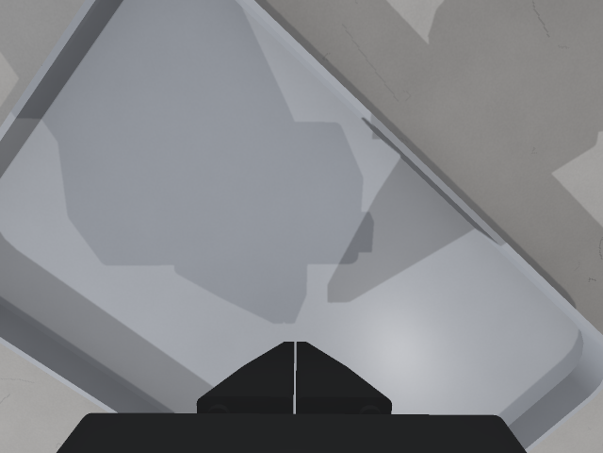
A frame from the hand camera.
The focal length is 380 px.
(1) Forward distance along the approach axis, fingertips to the tray at <255, 231> (inches)?
Solution: 0.4 in along the approach axis.
(2) Should the TCP slide left or right to align with the spot at pixel <501, 62>?
Solution: Right, I think.
(3) How far does the TCP still need to travel forward to reach the level of the spot at pixel <274, 275> (inches)?
Solution: 0.4 in more.
(4) So how far away from us is the spot at pixel <157, 25> in this picture (inches)?
Solution: That's 4.6 in.
(5) aim check on the spot at pixel <274, 275>, tolerance 0.43 in
Write 1 for yes and 0 for no.
Solution: 0
(6) In which lateral direction, left or right, does the tray at <255, 231> sit relative to the gripper?
Solution: left
(7) How much more forward travel do the fingers need to be level with the spot at pixel <501, 62> (inches)?
Solution: Roughly 0.5 in.
(8) How much do the fingers need to go left or right to get in line with the spot at pixel <157, 25> (inches)?
Solution: It comes to 1.7 in to the left.
